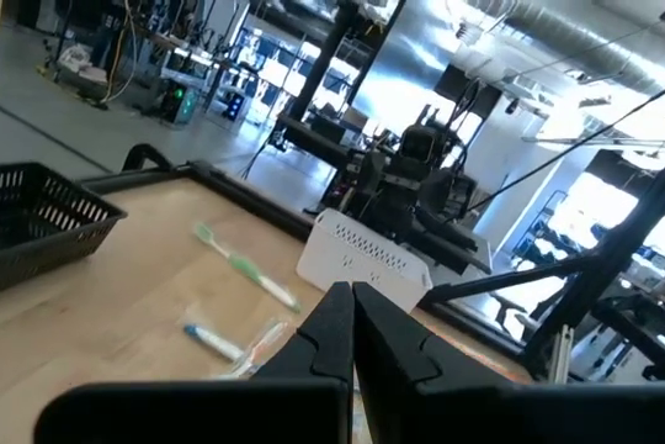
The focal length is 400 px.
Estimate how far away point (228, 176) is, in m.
0.85
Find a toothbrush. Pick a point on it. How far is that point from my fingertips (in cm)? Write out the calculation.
Where the fingertips would meet: pixel (348, 295), depth ≈ 11.0 cm
Toothbrush: pixel (238, 260), depth ≈ 53.8 cm
Forward = object depth - fingertip depth = 53.8 - 11.0 = 42.8 cm
Right of the fingertips ≈ -10.8 cm
Down from the fingertips ≈ 2.8 cm
Total distance = sqrt(forward^2 + right^2 + down^2) = sqrt(42.8^2 + (-10.8)^2 + 2.8^2) = 44.2 cm
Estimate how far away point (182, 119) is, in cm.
488.2
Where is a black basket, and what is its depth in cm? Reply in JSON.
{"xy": [8, 221], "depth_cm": 37.4}
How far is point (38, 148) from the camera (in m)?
2.50
